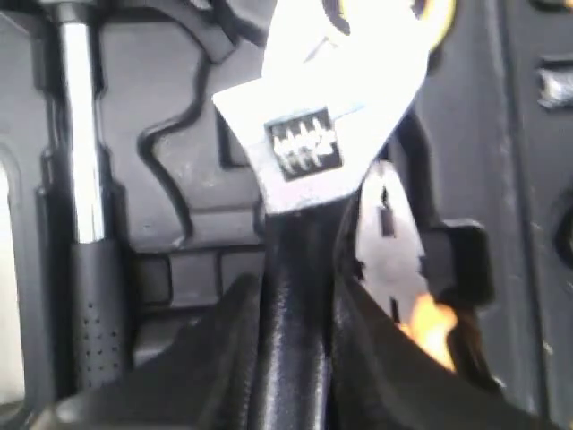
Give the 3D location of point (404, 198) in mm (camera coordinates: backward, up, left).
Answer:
(-165, 0, -44)

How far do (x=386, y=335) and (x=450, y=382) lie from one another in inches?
0.68

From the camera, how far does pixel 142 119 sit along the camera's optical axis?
156 mm

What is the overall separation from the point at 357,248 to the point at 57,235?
0.106 m

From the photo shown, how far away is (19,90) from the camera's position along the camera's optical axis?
151mm

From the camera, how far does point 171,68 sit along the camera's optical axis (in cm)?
15.8

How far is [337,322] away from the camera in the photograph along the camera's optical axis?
111 millimetres

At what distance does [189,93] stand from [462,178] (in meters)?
0.101

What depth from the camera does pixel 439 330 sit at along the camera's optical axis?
6.36 inches

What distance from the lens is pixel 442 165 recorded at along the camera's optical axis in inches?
6.13

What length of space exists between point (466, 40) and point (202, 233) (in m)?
0.116

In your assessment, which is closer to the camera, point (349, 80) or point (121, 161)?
point (349, 80)

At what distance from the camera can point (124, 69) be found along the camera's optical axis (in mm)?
156

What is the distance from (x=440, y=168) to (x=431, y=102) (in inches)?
0.93

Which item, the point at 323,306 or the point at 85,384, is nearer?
the point at 323,306

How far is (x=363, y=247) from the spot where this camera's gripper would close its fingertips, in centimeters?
5.3

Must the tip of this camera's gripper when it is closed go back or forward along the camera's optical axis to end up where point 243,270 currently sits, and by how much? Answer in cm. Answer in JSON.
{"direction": "forward", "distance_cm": 5.0}

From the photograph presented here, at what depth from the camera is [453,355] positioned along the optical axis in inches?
6.45

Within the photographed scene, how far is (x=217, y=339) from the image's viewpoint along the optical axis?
0.080 m

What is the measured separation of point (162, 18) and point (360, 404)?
142mm

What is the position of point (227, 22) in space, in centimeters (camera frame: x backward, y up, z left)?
(-16.1, 6.3, 2.1)

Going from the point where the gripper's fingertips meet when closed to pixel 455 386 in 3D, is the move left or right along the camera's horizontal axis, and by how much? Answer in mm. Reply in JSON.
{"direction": "right", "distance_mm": 24}

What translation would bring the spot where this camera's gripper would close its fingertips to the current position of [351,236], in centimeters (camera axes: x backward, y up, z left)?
(-4.4, 1.9, -2.3)

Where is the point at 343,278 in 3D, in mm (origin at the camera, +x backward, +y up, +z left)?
(-114, -21, -15)

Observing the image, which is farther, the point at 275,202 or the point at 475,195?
the point at 475,195
